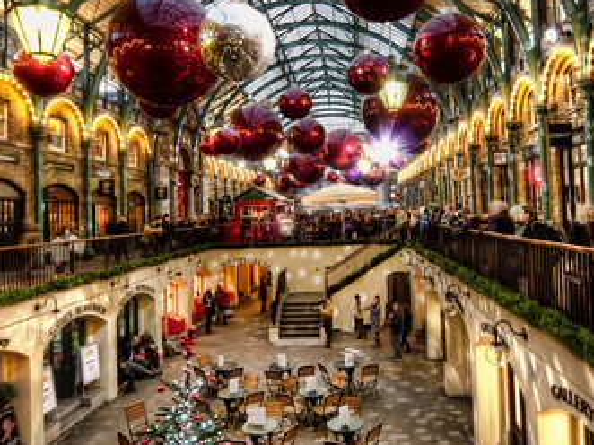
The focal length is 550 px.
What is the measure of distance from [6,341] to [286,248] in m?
14.9

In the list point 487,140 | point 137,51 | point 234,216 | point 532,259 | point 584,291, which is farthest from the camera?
point 234,216

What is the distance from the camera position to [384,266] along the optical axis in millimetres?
22834

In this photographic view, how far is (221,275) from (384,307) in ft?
29.7

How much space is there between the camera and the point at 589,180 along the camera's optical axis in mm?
13800

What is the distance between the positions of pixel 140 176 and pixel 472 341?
1762cm

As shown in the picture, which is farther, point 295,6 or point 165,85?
point 295,6

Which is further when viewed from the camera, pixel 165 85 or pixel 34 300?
pixel 34 300

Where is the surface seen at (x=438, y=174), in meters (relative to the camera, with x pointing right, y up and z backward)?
(8.09, 2.89, -32.28)

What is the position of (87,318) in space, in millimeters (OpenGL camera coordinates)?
(-5763, -2567, -14893)

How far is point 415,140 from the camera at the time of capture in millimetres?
9511

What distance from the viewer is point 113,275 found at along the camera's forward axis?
14.4 metres

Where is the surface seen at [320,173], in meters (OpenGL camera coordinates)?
(0.84, 1.98, -21.12)

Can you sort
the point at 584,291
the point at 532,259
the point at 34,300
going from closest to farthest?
the point at 584,291, the point at 532,259, the point at 34,300

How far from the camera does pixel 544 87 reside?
53.7 ft

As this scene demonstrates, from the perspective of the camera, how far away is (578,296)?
567 centimetres

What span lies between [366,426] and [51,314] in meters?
7.49

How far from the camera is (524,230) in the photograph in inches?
321

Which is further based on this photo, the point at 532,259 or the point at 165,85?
the point at 532,259

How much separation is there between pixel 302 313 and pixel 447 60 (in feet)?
55.8

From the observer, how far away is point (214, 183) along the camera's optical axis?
123 ft

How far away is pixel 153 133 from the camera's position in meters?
25.1

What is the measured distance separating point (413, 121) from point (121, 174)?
51.3 feet
